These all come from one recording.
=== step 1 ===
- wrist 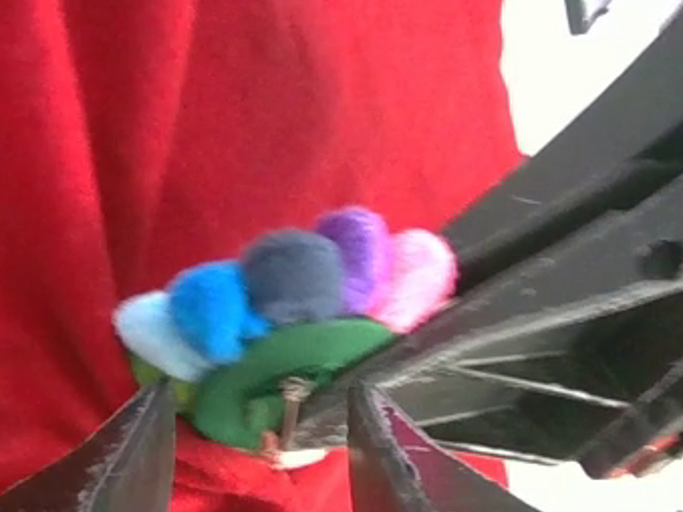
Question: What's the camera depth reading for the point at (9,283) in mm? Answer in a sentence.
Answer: That's 135 millimetres.

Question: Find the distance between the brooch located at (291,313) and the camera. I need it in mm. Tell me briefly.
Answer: About 132 millimetres from the camera.

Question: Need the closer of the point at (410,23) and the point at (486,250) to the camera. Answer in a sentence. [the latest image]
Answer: That's the point at (486,250).

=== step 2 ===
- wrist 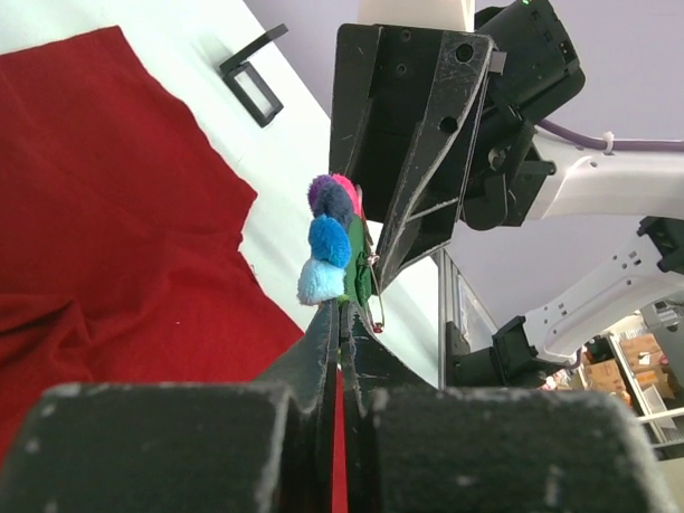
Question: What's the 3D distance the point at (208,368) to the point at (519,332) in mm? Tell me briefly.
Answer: About 436 millimetres apart.

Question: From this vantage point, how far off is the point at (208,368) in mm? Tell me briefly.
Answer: About 298 millimetres.

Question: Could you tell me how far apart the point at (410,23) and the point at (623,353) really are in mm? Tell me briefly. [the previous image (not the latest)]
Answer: Straight line: 149 millimetres.

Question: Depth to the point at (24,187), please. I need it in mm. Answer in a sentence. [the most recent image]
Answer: It's 246 millimetres away.

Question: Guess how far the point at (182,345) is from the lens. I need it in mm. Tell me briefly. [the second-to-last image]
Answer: Estimated at 134 millimetres.

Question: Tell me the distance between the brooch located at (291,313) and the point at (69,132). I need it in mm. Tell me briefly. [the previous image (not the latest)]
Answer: approx 52 millimetres

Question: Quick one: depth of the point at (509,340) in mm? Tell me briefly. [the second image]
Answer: About 594 millimetres from the camera.

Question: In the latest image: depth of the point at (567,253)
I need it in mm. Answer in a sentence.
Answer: The point at (567,253) sits about 852 millimetres away.

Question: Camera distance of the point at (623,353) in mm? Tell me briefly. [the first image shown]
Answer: About 181 millimetres.

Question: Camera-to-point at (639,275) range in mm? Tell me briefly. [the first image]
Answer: Roughly 151 millimetres.

